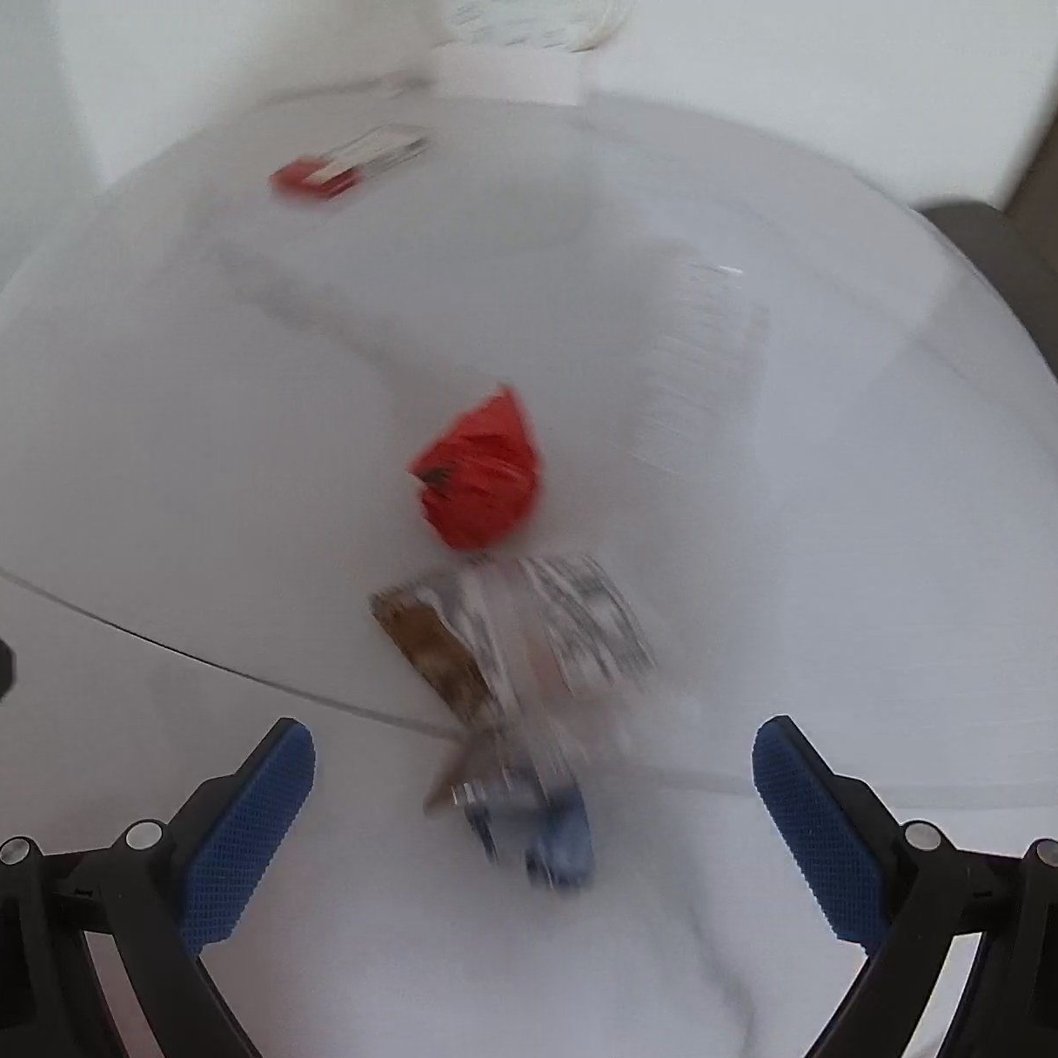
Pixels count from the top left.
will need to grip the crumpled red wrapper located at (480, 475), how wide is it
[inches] 2.1 in.
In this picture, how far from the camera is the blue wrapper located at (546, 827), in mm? 172 mm.
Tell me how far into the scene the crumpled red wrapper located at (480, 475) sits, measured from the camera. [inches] 8.1 in.
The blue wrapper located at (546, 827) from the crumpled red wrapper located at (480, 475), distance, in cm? 13.3 cm.
